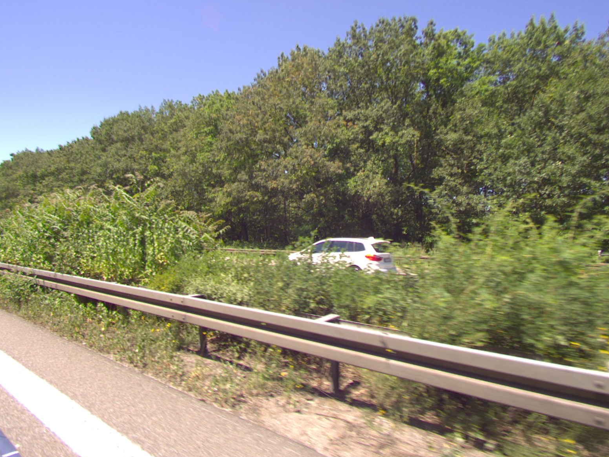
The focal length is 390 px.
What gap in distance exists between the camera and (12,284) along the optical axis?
9.76 meters

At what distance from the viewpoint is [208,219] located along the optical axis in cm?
781

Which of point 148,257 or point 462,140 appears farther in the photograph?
point 462,140

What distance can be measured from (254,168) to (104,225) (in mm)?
29537

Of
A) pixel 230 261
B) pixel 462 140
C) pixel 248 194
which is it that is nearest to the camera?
pixel 230 261

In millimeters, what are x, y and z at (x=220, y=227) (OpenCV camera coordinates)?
(-1594, -28, 7355)

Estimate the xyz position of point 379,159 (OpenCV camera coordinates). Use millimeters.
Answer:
(5865, -5303, 31084)

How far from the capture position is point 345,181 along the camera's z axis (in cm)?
3030

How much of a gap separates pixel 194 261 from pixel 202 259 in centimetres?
15

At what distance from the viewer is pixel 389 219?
33080mm

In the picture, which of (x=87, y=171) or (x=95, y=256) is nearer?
(x=95, y=256)

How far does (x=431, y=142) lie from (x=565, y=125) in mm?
12922

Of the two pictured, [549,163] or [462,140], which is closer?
[549,163]

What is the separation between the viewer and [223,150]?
120 feet

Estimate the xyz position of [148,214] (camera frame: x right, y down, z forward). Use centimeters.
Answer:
(-289, -24, 715)

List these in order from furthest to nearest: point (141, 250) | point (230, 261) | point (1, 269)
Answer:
point (1, 269)
point (141, 250)
point (230, 261)

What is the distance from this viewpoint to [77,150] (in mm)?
67008

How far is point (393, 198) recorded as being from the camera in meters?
30.5

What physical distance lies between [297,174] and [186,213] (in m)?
23.4

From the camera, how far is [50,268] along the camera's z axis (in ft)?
24.4

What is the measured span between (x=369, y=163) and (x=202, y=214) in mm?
23500

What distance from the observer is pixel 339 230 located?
32.0 m

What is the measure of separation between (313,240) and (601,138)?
70.2 ft
